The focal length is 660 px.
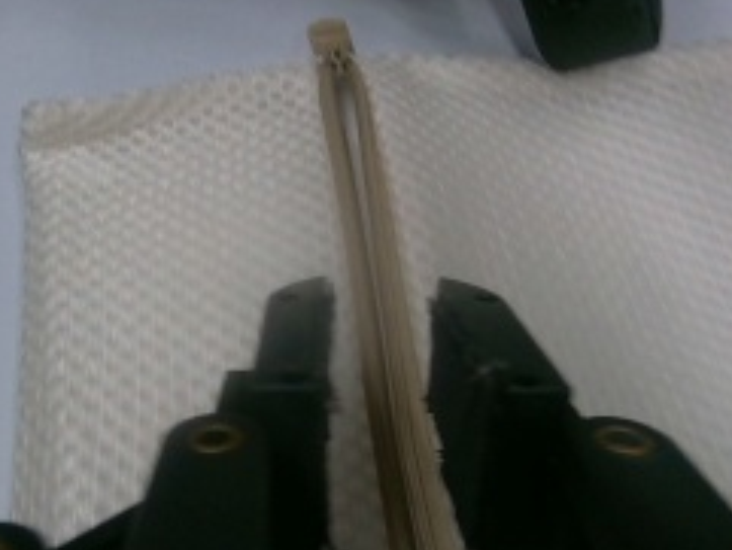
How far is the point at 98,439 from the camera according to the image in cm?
11.3

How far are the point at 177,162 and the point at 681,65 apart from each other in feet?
0.42

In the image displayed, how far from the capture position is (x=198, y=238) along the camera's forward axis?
139 millimetres

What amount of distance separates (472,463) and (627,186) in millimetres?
106

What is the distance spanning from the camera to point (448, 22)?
18.3 cm

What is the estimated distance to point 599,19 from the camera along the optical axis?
6.29 inches

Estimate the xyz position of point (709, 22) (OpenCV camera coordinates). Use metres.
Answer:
(0.093, -0.069, 0.191)

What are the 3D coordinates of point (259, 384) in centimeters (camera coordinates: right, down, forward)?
(-1.2, 1.3, 7.4)

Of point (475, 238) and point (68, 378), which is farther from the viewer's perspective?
point (475, 238)

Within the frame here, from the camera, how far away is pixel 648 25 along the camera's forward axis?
16.1 centimetres

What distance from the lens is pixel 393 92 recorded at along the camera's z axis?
16.2 centimetres

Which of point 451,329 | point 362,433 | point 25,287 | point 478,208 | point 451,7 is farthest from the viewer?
point 451,7

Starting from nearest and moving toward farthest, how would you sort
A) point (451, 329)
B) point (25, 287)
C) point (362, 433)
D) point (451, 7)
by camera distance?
point (451, 329) < point (362, 433) < point (25, 287) < point (451, 7)

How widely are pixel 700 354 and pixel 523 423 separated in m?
0.09

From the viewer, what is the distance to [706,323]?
5.71 inches

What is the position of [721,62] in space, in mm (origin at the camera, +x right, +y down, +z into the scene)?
(90, -54, 177)

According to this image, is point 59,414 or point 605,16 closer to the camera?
point 59,414

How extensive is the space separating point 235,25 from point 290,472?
0.14 metres

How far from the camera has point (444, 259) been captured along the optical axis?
5.65 inches

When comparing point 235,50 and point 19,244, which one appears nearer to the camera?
point 19,244

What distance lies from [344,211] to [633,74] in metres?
0.09

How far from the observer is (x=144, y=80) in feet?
0.54
